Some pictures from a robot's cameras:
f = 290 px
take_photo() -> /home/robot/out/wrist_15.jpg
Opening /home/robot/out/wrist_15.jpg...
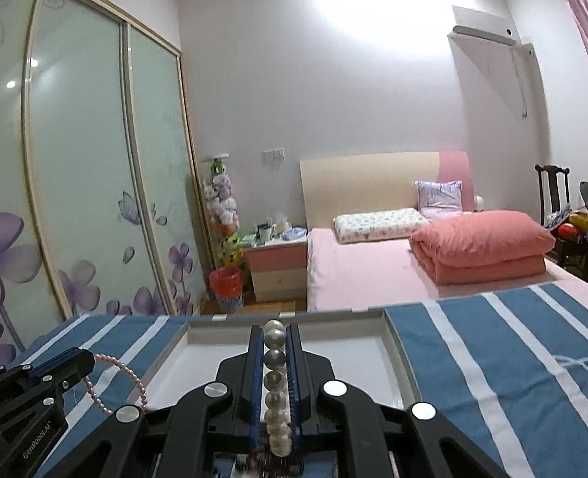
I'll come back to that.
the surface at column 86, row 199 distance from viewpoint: 1.1 m.
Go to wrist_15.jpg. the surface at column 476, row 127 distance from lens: 2.1 m.
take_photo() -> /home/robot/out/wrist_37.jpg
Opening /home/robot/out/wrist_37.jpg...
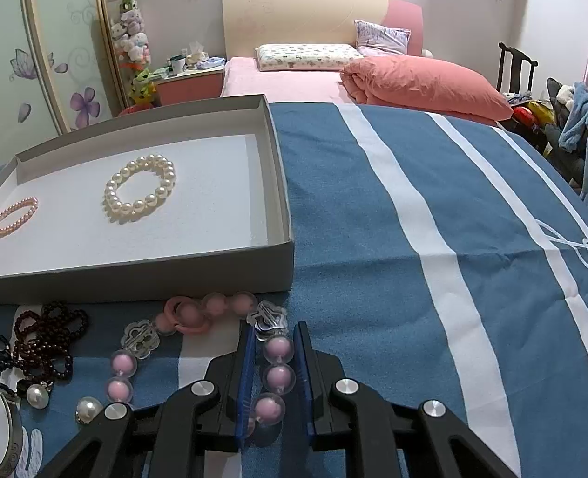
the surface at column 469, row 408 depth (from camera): 0.1 m.
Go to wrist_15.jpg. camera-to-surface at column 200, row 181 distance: 2.3 m.
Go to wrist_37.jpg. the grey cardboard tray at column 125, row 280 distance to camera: 0.1 m.
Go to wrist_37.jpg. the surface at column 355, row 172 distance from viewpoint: 0.2 m.
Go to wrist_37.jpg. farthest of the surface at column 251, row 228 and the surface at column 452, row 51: The surface at column 452, row 51.
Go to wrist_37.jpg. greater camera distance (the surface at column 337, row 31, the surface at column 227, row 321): The surface at column 337, row 31.
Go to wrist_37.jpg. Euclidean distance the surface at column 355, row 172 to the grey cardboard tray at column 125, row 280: 0.2 m.
